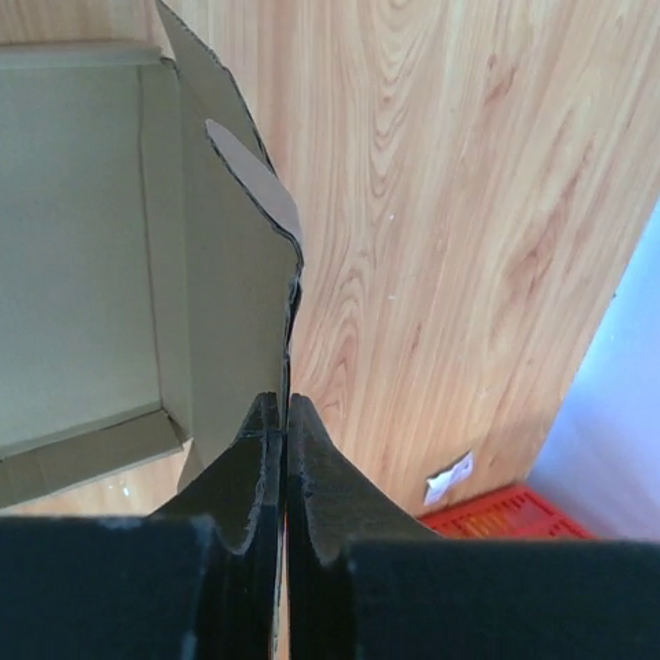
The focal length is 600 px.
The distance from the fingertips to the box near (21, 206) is 166mm.
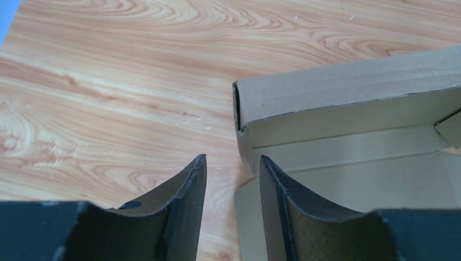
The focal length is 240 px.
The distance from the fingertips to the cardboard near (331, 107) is 66mm.
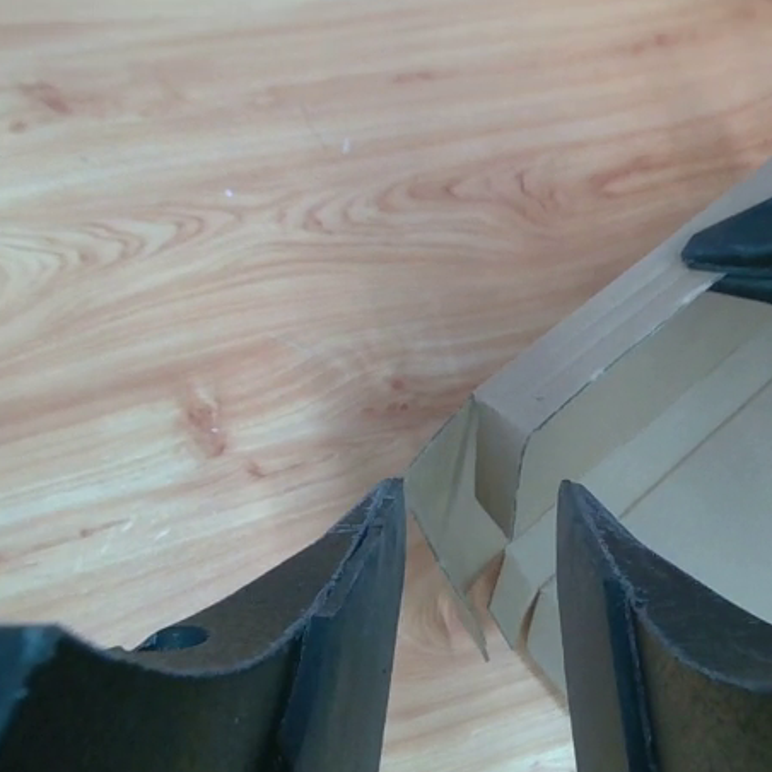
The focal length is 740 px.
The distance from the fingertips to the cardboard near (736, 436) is 272mm.
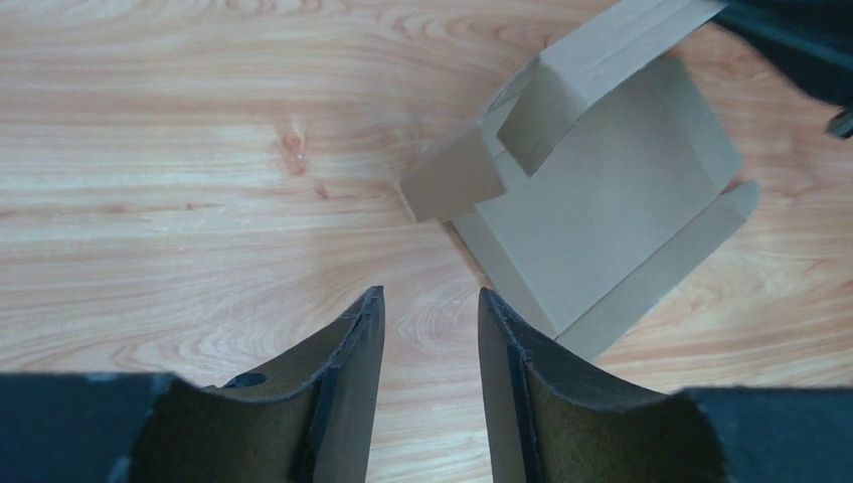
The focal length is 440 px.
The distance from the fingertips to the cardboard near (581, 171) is 225mm.
